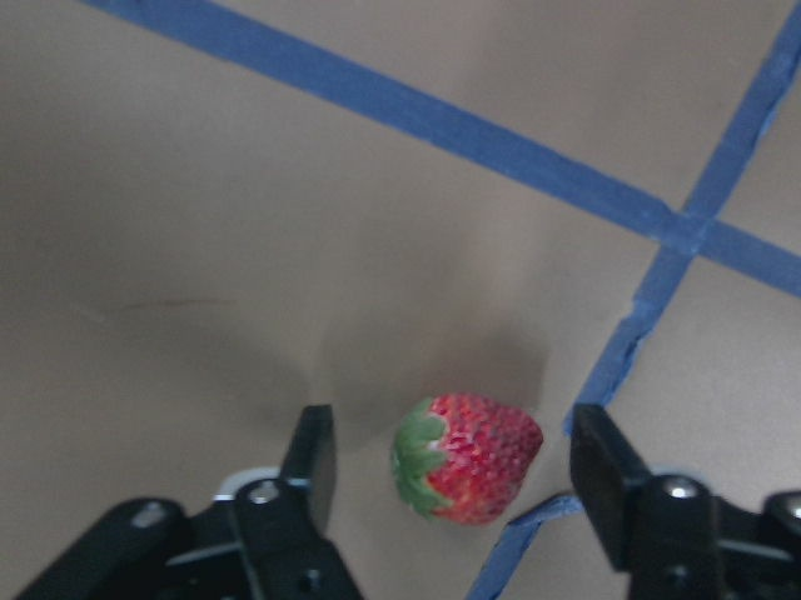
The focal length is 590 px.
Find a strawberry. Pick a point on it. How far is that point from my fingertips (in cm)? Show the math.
Where the fingertips would meet: pixel (452, 439), depth ~ 15.9 cm
Strawberry: pixel (466, 449), depth ~ 13.2 cm
Ahead = object depth - fingertip depth = 13.2 - 15.9 = -2.7 cm
Right of the fingertips ~ 0.1 cm
Down from the fingertips ~ -0.4 cm
Straight-line distance = sqrt(ahead**2 + right**2 + down**2) = sqrt((-2.7)**2 + 0.1**2 + (-0.4)**2) = 2.7 cm
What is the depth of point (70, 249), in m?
0.135
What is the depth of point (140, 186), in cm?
13.2
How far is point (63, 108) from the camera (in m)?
0.126
